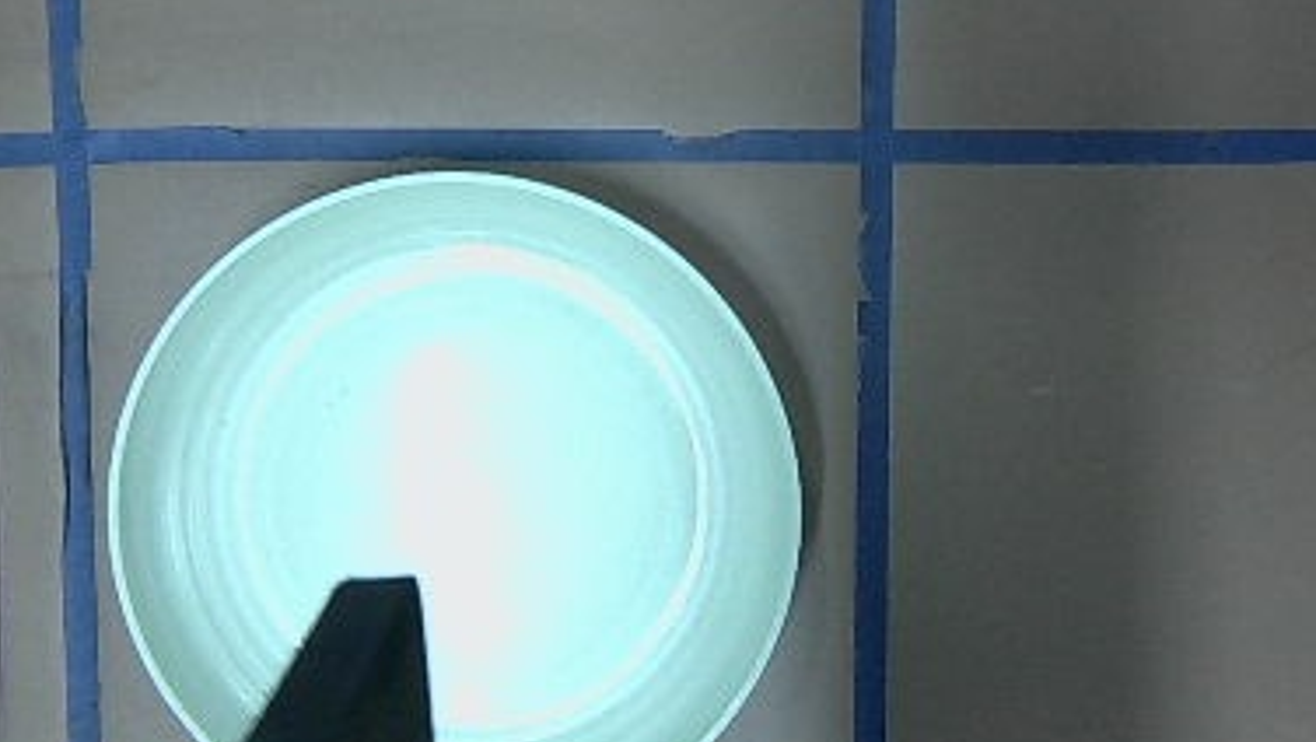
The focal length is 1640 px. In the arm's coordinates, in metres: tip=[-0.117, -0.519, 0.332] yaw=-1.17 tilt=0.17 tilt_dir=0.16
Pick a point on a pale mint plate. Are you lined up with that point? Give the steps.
Pale mint plate: at (456, 509)
Going straight down, the gripper lands at: (820, 308)
Offset right in the picture ~ -0.109 m
Offset up in the picture ~ -0.057 m
Picture right, in the arm's axes = (cos(yaw), sin(yaw)) = (cos(-1.17), sin(-1.17)) = (0.390, -0.921)
Picture up, in the arm's axes = (-sin(yaw), cos(yaw)) = (0.921, 0.390)
Move = offset right * picture right + offset up * picture up = -0.109 * (0.390, -0.921) + (-0.057) * (0.921, 0.390) = (-0.095, 0.078) m
New position = tip + move = (-0.117, -0.519) + (-0.095, 0.078) = (-0.212, -0.441) m
Length of the move = sqrt((-0.095)**2 + 0.078**2) = 0.123 m
Lined up (within 0.02 m)? 0.123 >= 0.02, so no
